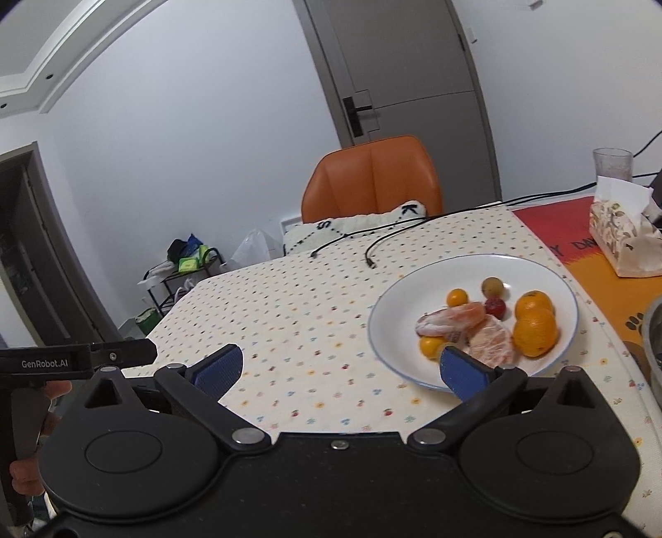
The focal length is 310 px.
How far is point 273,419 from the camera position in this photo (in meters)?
0.27

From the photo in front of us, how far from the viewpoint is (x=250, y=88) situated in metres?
1.55

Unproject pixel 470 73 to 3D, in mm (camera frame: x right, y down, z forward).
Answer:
(743, -1145, 1383)

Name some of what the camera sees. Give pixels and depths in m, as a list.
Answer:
- white plate [397,308]: 0.333 m
- brown round fruit [492,287]: 0.307 m

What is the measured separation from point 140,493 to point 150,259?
101.18 inches

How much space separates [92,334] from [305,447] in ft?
10.94

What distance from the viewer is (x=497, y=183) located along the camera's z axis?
1.66 m

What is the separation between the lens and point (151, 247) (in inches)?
82.13

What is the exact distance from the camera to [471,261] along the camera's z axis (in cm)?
35.0

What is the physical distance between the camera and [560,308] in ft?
0.78

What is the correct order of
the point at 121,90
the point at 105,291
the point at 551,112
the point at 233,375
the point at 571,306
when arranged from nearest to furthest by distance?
the point at 233,375, the point at 571,306, the point at 551,112, the point at 121,90, the point at 105,291

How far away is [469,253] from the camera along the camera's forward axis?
0.44m

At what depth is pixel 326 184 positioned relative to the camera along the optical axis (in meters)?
1.01

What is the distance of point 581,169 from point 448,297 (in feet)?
3.10

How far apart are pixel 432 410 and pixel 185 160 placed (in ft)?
6.82

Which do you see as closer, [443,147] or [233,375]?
[233,375]

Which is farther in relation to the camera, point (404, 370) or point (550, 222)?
point (550, 222)

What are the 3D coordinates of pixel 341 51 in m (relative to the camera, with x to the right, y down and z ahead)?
(0.007, -1.239, 1.403)
